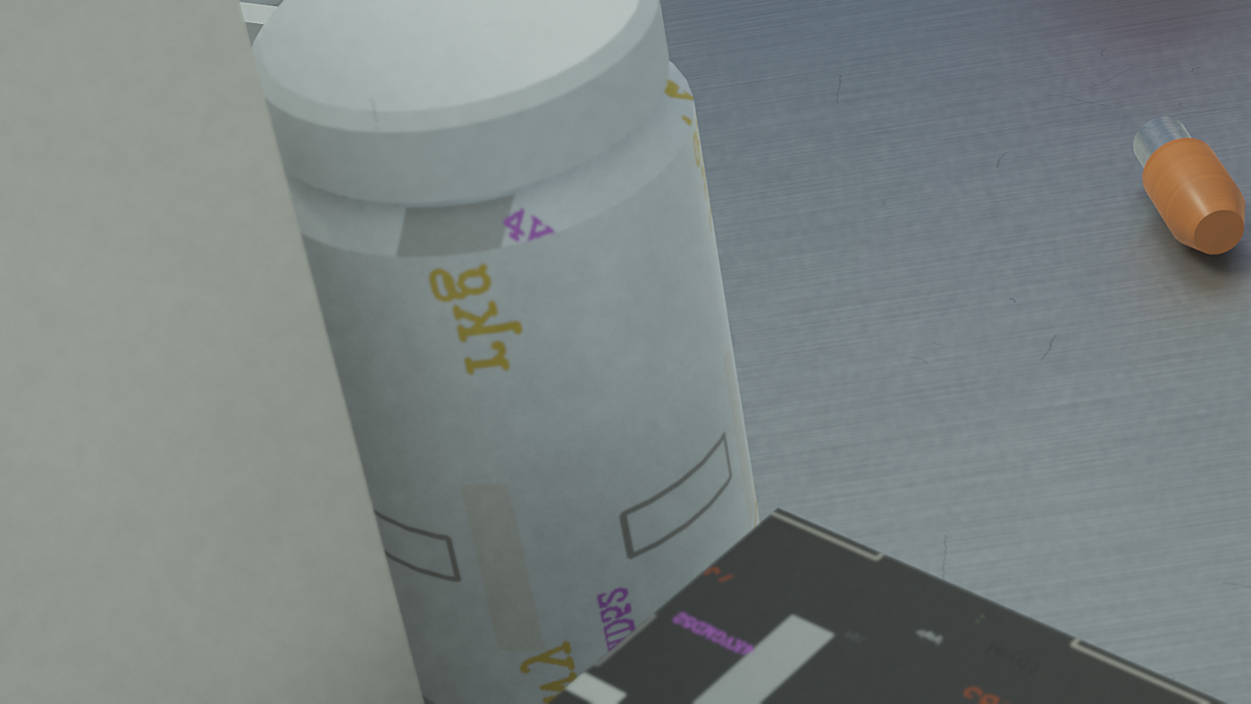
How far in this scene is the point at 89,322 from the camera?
0.31m

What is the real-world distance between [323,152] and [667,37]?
0.880 ft

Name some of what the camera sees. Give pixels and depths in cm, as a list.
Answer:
- jar (516,318): 36.0 cm

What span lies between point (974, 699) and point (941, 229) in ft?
0.74

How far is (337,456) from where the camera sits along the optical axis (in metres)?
0.34

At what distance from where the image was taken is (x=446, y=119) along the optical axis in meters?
0.35

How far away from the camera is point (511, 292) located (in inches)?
14.08

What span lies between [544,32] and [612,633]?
0.09 metres

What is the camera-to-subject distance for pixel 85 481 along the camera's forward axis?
1.046ft

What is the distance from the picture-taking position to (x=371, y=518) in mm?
342

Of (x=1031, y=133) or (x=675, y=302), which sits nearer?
(x=675, y=302)

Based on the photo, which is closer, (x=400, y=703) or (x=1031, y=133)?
(x=400, y=703)

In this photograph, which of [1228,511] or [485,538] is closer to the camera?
[485,538]

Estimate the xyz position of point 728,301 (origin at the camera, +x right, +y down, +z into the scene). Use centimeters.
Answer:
(2.0, -1.0, 52.1)

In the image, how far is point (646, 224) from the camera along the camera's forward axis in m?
0.36

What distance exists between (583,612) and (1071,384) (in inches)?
5.16

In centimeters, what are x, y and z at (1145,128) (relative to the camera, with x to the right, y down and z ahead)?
(10.3, -4.5, 52.7)

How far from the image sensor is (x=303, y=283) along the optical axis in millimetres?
321
